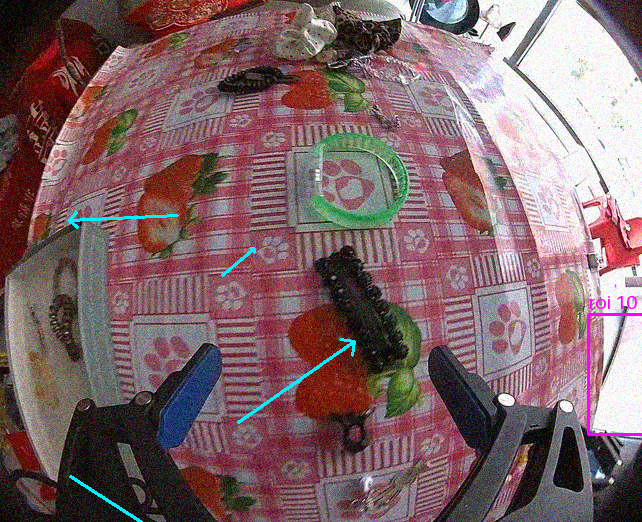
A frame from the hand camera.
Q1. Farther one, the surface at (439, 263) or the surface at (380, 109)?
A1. surface at (380, 109)

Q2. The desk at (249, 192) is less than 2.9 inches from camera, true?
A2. no

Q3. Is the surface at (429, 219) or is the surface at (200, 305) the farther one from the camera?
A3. surface at (429, 219)

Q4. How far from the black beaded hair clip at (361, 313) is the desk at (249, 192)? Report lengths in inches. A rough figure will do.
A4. 4

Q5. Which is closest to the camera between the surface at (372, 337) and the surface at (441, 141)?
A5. surface at (372, 337)

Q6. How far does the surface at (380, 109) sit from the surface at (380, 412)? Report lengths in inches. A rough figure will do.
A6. 10

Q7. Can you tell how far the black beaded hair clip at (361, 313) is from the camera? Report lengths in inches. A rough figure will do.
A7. 6

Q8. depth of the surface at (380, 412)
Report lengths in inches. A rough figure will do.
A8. 6

